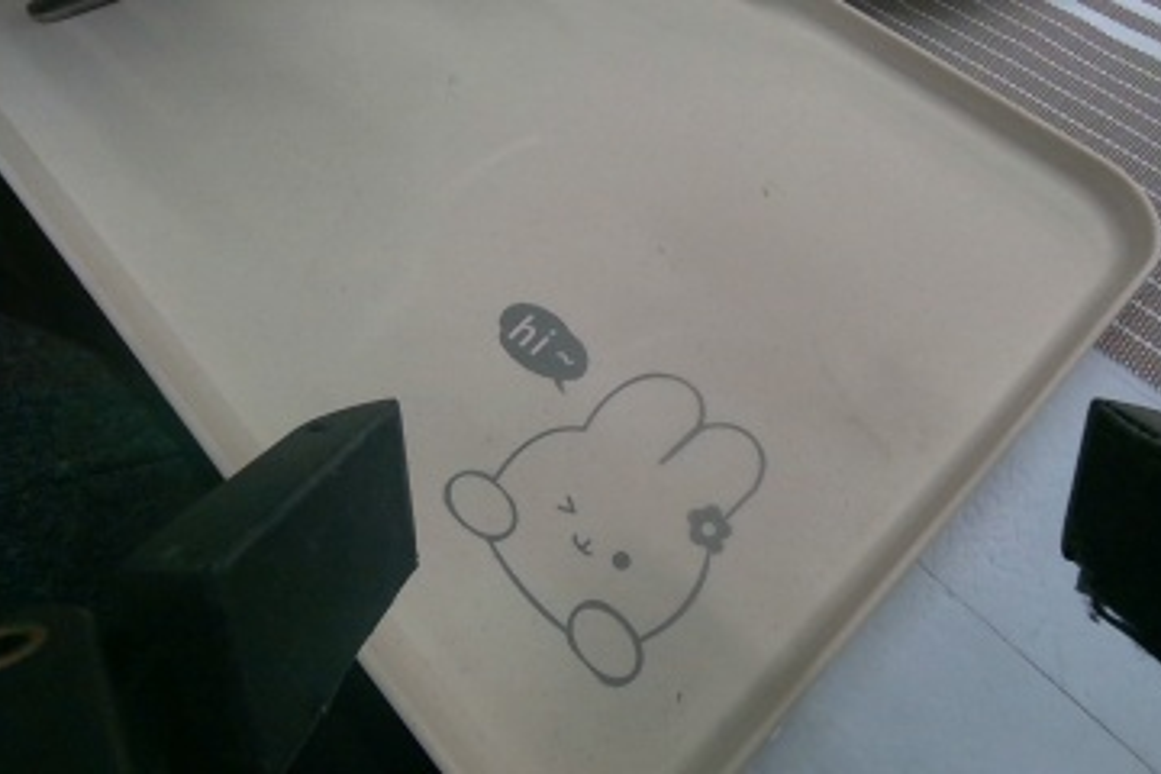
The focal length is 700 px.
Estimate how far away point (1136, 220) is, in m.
0.229
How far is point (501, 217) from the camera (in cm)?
22.8
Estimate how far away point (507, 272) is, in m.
0.218
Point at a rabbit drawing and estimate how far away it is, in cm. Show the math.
Pixel: (595, 524)
Opposite edges: (525, 594), (721, 422)
Size in pixels = sqrt((721 - 525)**2 + (594 - 422)**2) = 261 px
Actual size ~ 6.9 cm
Depth = focal length * actual size / size in pixels = 700 * 6.9 / 261 = 18.5 cm
